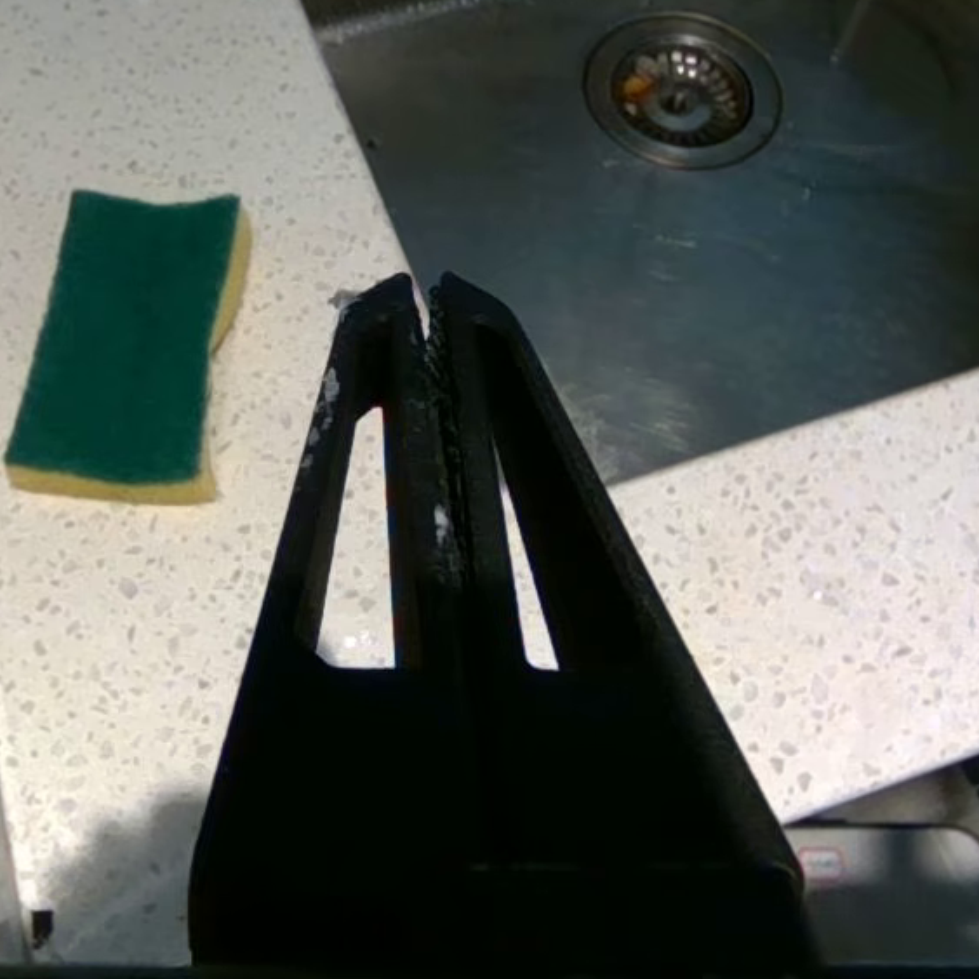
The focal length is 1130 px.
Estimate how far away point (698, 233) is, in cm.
63.2
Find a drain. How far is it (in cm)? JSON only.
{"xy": [679, 80], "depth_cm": 68.2}
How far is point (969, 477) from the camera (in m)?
0.33
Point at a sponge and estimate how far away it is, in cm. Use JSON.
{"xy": [153, 259], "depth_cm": 38.7}
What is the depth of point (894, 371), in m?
0.58
